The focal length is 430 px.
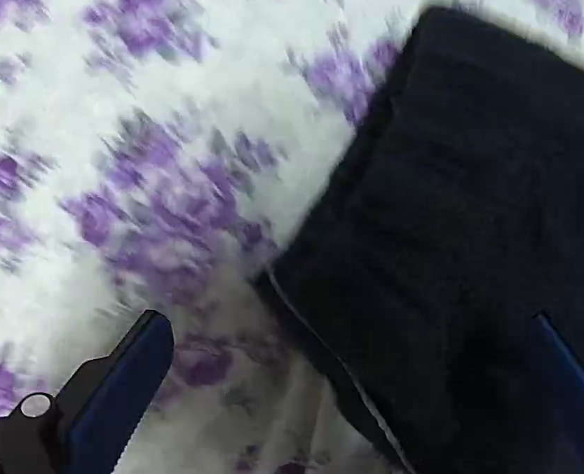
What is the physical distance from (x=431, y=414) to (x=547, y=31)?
198 millimetres

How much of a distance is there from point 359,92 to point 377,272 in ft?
0.26

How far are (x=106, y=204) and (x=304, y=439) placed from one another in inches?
4.12

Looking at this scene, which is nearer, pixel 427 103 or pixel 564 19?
pixel 427 103

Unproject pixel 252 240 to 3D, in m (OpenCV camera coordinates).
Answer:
(-0.013, 0.001, 0.147)

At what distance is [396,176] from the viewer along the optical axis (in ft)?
0.40

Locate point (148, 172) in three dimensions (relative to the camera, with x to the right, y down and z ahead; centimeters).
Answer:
(-5.2, -2.2, 14.9)

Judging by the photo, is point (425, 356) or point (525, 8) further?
point (525, 8)

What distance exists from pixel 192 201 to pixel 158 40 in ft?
0.24

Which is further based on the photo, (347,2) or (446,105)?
(347,2)

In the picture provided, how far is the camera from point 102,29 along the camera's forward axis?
158 millimetres

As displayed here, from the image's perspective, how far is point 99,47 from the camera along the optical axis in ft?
0.51

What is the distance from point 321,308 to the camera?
11.6cm

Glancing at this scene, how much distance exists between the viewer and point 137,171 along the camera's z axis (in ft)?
0.49

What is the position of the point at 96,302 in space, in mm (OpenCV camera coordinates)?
(-67, 23, 136)

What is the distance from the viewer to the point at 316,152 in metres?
0.16

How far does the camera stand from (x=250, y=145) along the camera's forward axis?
15.4cm

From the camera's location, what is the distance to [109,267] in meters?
0.14

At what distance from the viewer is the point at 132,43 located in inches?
6.27

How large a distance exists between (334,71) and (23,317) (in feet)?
0.50

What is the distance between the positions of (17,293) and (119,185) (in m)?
0.06
